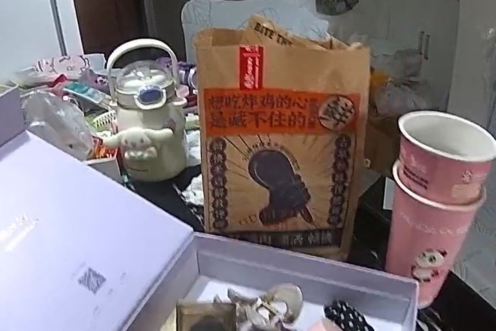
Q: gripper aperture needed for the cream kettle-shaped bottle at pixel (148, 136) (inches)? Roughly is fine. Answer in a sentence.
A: The estimated width of the cream kettle-shaped bottle at pixel (148, 136) is 3 inches.
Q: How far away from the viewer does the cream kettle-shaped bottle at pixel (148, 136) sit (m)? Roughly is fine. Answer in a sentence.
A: The depth of the cream kettle-shaped bottle at pixel (148, 136) is 0.53 metres.
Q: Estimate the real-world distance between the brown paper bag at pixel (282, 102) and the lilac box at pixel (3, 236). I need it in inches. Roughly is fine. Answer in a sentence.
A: From the brown paper bag at pixel (282, 102) to the lilac box at pixel (3, 236) it is 11 inches.
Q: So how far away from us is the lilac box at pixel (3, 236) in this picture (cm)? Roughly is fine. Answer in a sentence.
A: The distance between the lens and the lilac box at pixel (3, 236) is 34 centimetres.
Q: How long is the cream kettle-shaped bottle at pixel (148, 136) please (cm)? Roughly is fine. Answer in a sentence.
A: The actual length of the cream kettle-shaped bottle at pixel (148, 136) is close to 19 centimetres.
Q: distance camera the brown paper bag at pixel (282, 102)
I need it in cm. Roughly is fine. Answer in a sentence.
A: The distance between the lens and the brown paper bag at pixel (282, 102) is 34 centimetres.
